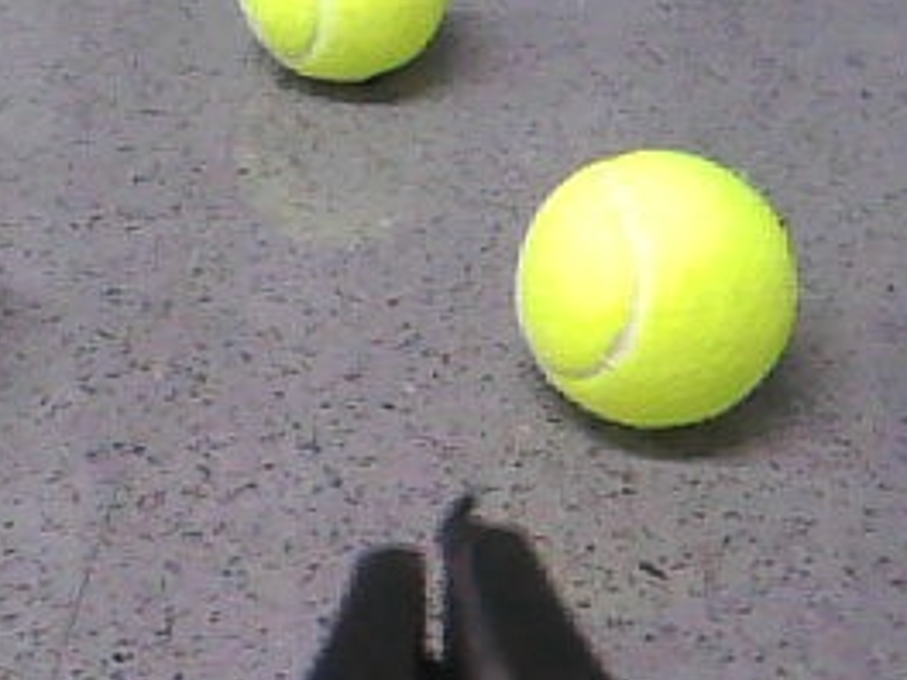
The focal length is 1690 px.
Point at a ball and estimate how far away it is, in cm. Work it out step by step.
Position in the image: (654, 283)
Edge pixels: (517, 288), (798, 288)
Size in pixels = 798 − 517 = 281 px
True size ≈ 6.6 cm
Depth = focal length × true size / size in pixels = 1690 × 6.6 / 281 = 39.7 cm
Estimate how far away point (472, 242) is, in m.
0.477
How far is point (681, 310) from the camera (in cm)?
37.8
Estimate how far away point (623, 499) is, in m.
0.391
